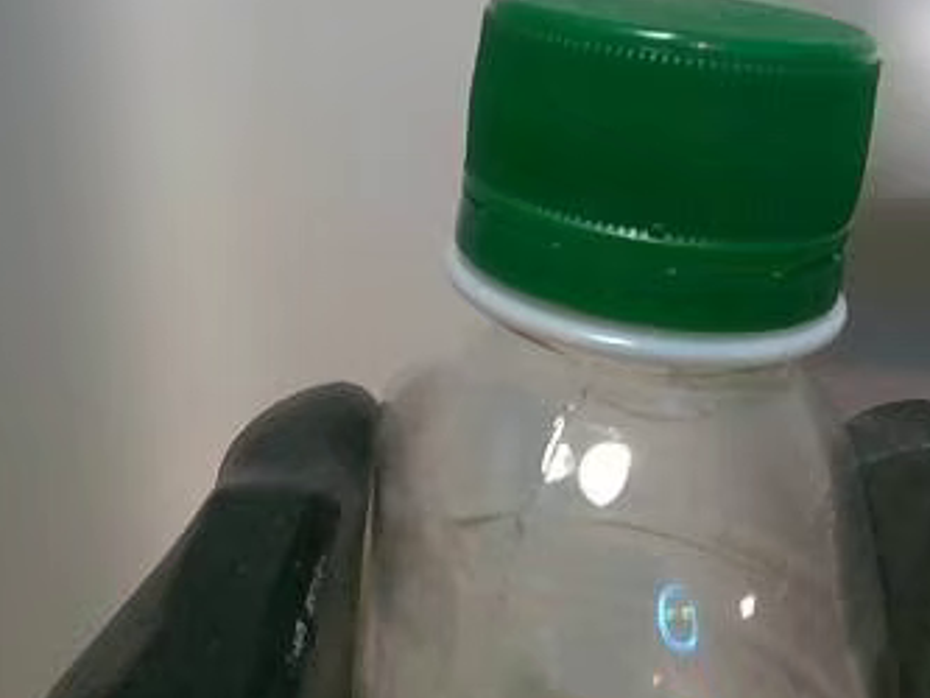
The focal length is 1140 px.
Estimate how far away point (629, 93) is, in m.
0.067
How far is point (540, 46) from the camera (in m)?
0.070
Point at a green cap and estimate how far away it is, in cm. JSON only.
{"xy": [666, 157], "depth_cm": 6.8}
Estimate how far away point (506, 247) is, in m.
0.076
